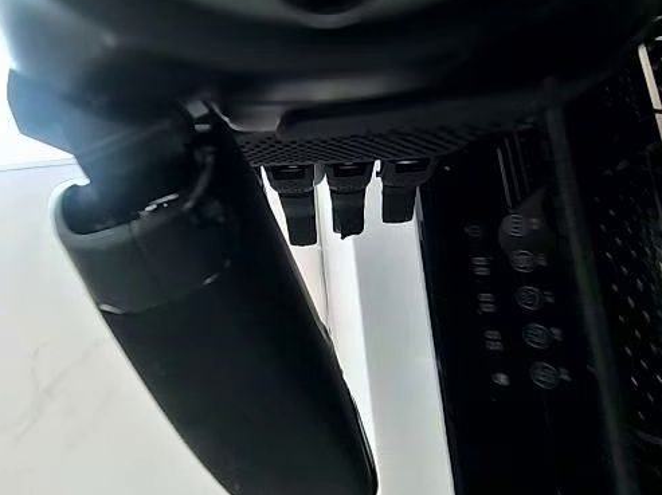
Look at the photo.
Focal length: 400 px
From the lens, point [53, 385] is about 60.3 cm away.
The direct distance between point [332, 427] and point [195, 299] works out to 4.3 cm.
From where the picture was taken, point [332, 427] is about 8.4 cm away.
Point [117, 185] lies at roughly 5.5 cm from the camera.
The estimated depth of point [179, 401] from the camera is 7.0 cm.
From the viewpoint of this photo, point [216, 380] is 6.8 cm away.
